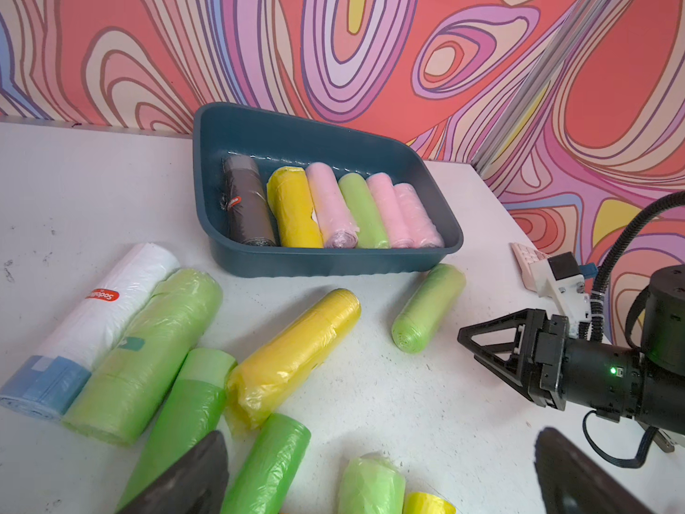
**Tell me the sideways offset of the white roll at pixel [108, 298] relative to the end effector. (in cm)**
22.4 left

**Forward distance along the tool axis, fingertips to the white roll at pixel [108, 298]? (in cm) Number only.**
16.0

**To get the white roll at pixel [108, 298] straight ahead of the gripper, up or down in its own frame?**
down

